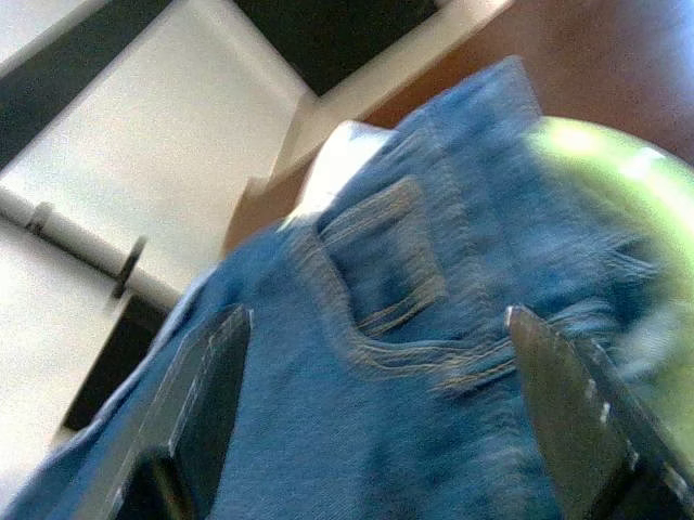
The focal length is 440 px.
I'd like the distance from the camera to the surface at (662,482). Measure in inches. 2.4 in.
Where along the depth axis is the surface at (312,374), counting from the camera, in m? 0.183 m.
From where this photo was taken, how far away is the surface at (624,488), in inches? 2.6 in.
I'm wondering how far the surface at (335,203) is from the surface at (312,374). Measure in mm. 85 mm.
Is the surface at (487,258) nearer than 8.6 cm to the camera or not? Nope.
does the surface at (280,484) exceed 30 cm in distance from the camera Nope.
